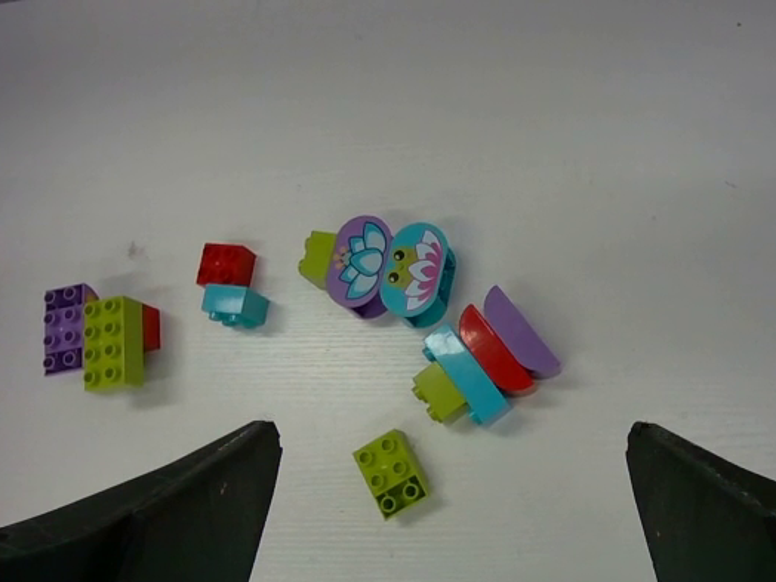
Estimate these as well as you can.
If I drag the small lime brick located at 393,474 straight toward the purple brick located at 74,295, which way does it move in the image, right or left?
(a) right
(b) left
(b) left
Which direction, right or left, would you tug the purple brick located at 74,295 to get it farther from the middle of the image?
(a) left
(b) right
(a) left
